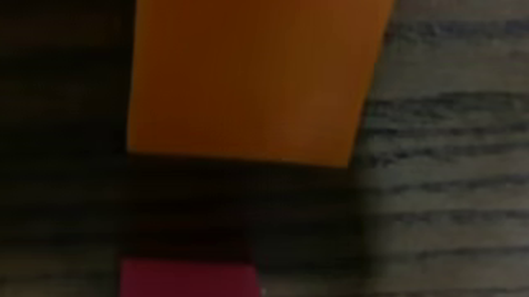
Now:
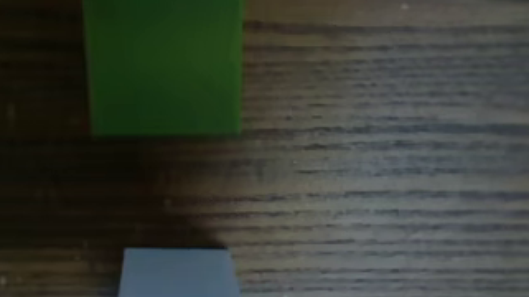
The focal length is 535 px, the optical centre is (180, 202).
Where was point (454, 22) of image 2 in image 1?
out of view
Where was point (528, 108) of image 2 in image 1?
out of view
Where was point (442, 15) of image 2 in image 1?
out of view
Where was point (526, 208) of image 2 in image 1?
out of view
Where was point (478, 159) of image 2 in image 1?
out of view
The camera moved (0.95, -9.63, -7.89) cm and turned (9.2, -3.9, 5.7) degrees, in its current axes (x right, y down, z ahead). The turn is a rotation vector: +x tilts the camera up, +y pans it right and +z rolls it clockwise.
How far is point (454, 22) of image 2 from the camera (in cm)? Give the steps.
In image 1: out of view, so can't triangulate
Depth ~ 11.4 cm
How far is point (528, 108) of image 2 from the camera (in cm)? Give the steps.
In image 1: out of view, so can't triangulate
Depth ~ 12.2 cm
